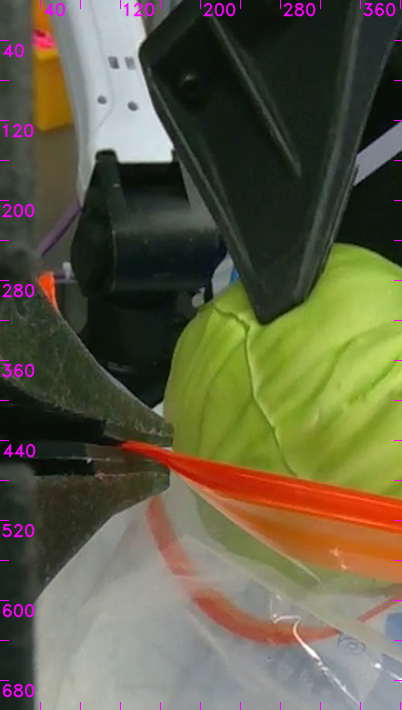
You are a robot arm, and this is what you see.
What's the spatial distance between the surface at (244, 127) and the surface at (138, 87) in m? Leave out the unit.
0.275
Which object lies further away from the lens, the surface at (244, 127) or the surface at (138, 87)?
surface at (138, 87)
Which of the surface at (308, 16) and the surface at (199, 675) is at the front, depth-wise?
surface at (308, 16)
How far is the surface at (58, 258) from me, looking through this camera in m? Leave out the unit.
0.609
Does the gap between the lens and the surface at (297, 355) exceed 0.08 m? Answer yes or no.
yes
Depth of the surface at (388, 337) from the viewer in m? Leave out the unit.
0.162
